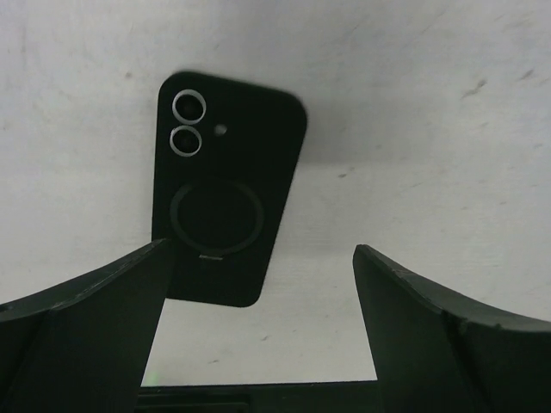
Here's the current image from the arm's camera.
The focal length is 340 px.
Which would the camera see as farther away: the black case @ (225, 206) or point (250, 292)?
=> point (250, 292)
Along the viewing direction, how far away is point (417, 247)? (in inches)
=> 9.1
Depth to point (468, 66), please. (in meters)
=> 0.170
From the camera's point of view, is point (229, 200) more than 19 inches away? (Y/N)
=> N
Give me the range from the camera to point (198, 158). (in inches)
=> 7.2
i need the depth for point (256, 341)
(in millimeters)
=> 278
